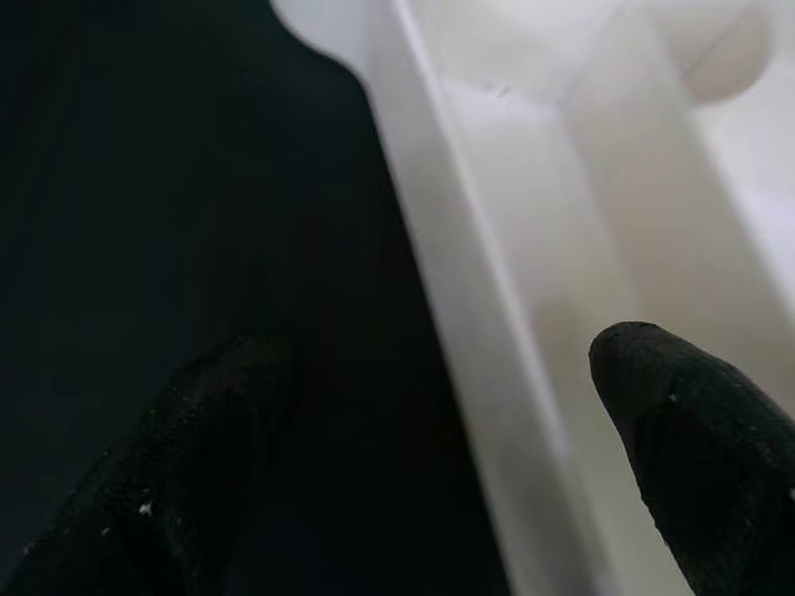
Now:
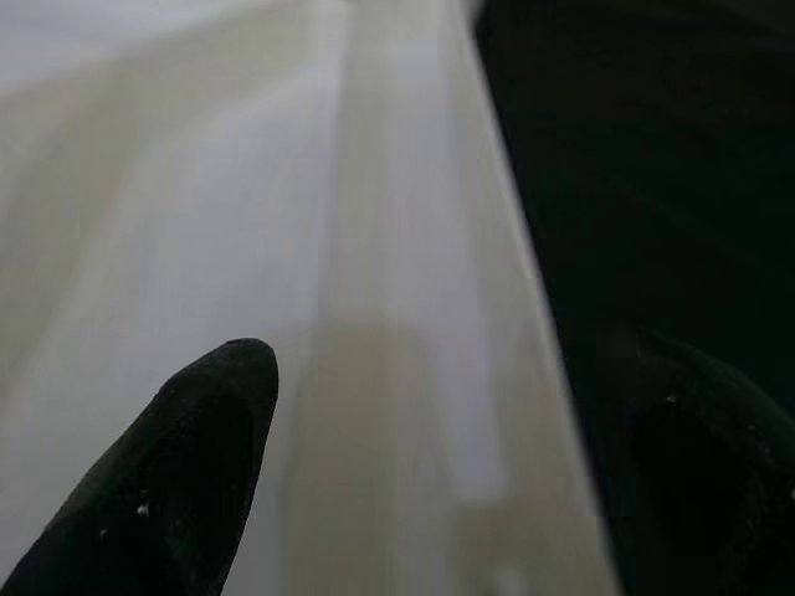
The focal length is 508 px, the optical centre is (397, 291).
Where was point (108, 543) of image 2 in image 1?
on the gripper
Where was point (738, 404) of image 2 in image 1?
on the gripper
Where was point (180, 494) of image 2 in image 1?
on the gripper
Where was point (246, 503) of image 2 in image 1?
on the gripper
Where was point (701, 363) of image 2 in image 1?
on the gripper
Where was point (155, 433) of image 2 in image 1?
on the gripper
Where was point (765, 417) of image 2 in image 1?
on the gripper
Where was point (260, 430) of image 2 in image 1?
on the gripper
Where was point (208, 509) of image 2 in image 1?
on the gripper
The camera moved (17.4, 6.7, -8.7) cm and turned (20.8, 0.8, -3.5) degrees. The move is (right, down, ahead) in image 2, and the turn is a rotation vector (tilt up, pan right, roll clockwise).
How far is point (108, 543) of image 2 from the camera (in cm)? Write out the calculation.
Same point in image 1: it moves with the camera, so can't triangulate
Estimated depth ≈ 5.7 cm
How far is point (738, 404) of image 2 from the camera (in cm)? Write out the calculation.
Same point in image 1: it moves with the camera, so can't triangulate
Estimated depth ≈ 6.6 cm
